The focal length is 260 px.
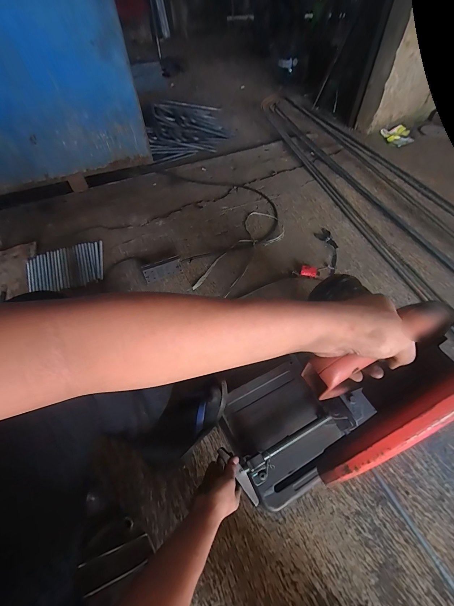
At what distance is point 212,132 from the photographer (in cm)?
139.1

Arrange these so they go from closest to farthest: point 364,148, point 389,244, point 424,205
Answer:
point 389,244 < point 424,205 < point 364,148

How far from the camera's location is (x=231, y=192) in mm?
1192

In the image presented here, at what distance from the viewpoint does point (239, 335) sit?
0.683ft

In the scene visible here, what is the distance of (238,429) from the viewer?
589mm

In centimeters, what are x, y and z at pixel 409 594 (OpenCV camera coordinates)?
(34.4, 54.9, 48.7)

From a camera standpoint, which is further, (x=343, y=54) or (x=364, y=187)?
(x=343, y=54)

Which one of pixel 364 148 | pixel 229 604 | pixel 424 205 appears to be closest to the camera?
pixel 229 604

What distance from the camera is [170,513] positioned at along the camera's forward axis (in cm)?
55.6

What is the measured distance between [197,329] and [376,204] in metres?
1.238

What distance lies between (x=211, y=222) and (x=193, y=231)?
0.309 ft

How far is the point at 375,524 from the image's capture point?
1.794 feet

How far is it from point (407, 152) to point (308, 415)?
1.518m

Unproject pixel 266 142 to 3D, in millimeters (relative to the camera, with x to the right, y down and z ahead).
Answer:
(215, -875, 1407)

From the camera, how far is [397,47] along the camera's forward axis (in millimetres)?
1164

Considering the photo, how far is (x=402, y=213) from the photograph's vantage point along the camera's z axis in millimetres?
1104

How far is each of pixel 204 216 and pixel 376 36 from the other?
1185mm

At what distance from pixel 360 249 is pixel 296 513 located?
86.3cm

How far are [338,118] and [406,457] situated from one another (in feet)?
5.911

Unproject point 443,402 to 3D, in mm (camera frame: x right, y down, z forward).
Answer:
(211, 97, 252)

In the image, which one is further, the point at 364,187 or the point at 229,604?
the point at 364,187

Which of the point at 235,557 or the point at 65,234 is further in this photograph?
the point at 65,234

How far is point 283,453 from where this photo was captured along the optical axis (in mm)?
553
